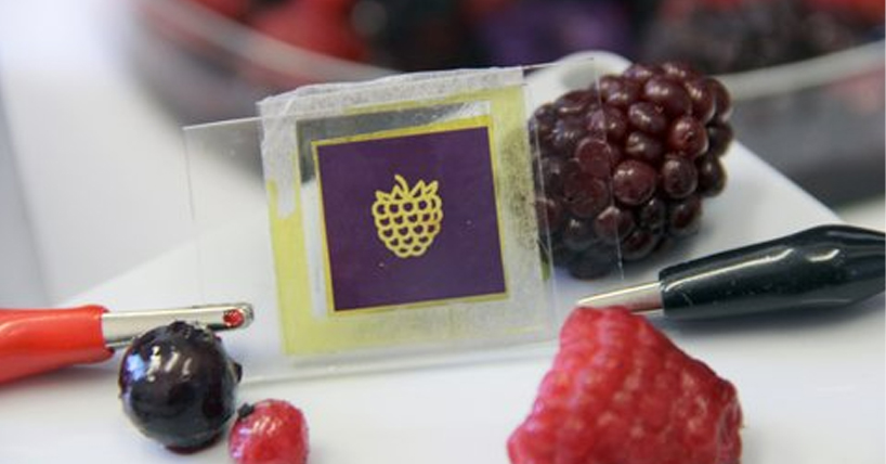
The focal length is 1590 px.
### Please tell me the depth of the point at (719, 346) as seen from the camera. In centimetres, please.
14.5 cm

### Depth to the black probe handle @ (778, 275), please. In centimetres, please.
14.4 cm

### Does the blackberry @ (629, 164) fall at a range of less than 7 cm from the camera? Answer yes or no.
no

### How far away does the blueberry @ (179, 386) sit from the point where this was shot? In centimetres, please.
13.1 cm

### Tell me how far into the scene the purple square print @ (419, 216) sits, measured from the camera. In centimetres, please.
14.4 cm

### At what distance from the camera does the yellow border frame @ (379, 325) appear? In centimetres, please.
14.5 cm

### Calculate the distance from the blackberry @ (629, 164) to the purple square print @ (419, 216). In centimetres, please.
2.4 cm

